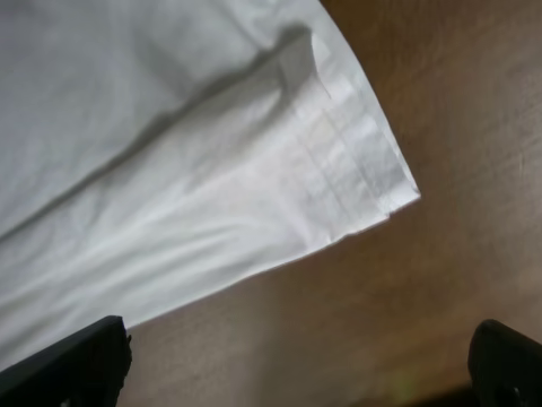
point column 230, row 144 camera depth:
22.9 cm
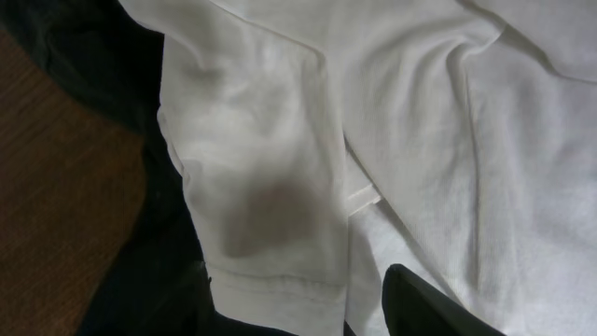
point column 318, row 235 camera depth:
11.3 cm
